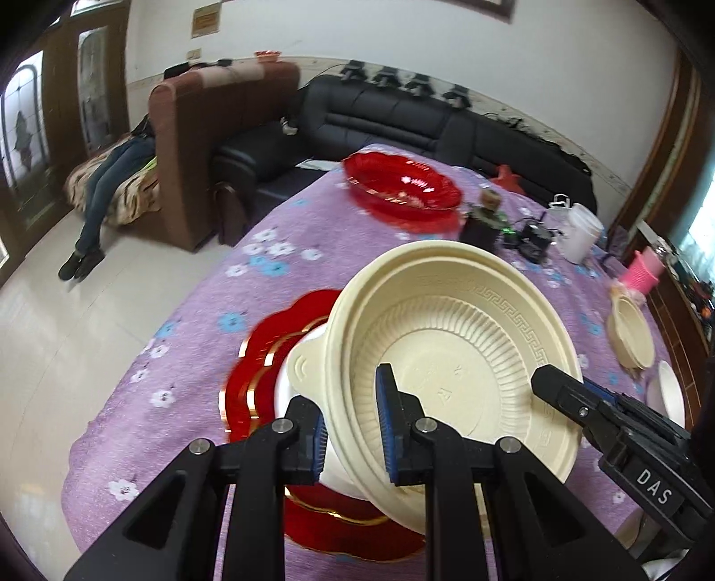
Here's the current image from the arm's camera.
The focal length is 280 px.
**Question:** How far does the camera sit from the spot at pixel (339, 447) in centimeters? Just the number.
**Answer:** 8.1

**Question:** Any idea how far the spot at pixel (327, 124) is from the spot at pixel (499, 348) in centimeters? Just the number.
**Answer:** 151.5

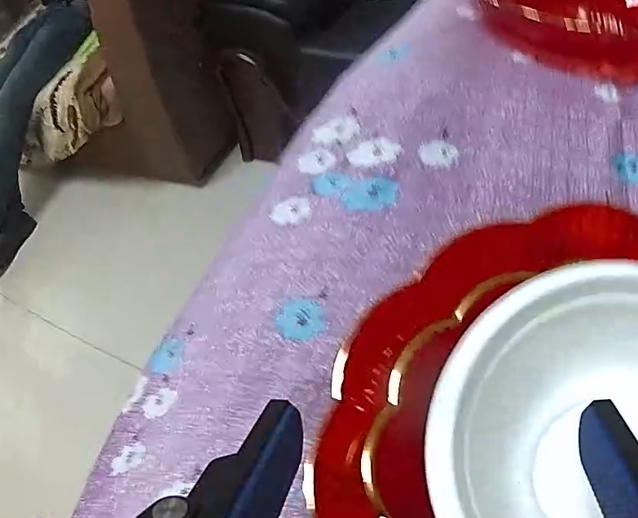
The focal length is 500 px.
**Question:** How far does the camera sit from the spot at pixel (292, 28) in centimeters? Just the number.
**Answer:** 110.1

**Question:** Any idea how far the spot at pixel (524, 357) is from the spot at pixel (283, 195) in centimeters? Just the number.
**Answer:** 15.8

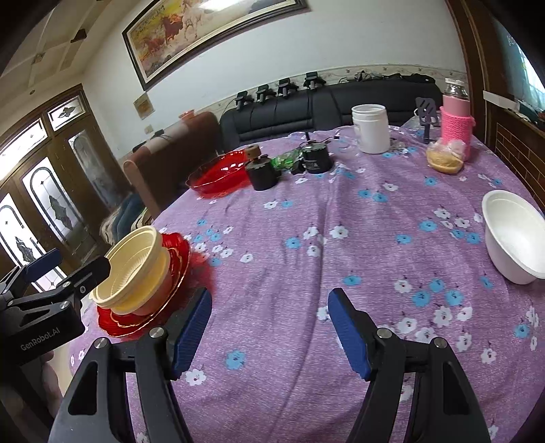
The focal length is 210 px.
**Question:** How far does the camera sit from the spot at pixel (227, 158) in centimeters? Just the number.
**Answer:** 59.1

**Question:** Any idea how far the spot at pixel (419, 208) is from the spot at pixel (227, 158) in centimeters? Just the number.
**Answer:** 52.1

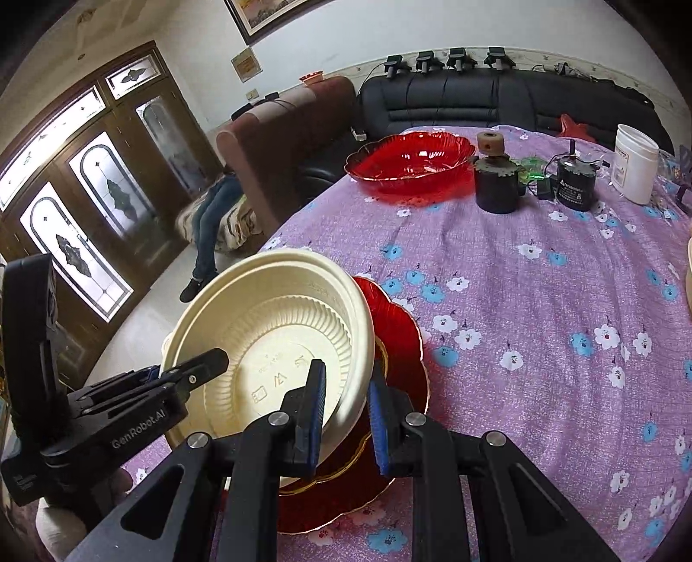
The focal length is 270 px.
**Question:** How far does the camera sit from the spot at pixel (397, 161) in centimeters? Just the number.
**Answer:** 41.6

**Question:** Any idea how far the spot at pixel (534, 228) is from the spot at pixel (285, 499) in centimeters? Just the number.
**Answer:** 33.9

